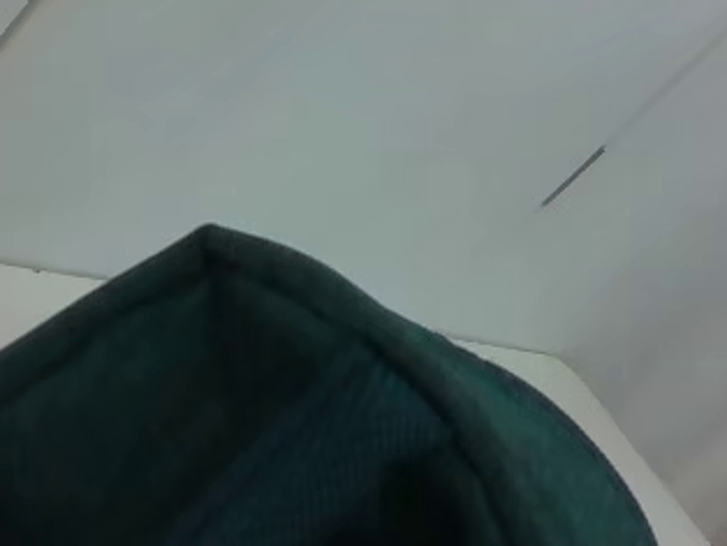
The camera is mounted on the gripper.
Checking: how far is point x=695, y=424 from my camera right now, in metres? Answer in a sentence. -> Point x=695, y=424 appears at a camera distance of 1.277m.
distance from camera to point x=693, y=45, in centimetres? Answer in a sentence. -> Point x=693, y=45 appears at a camera distance of 68.7cm.
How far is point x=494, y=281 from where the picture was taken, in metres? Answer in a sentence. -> Point x=494, y=281 lies at roughly 0.801m from the camera.
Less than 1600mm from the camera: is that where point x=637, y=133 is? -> Yes
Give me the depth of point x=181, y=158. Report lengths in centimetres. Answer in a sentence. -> The range from the camera to point x=181, y=158 is 53.8cm.
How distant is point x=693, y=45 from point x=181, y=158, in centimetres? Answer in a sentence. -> The distance of point x=181, y=158 from point x=693, y=45 is about 28.0cm.
